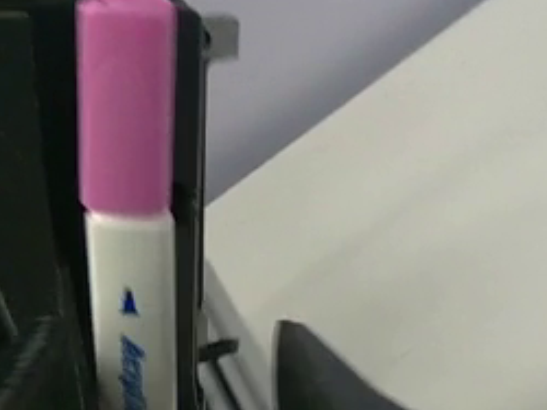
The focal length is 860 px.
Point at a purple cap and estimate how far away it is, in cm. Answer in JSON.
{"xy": [123, 25], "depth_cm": 11.2}
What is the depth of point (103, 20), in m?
0.112
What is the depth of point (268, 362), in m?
0.612
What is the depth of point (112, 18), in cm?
11.1
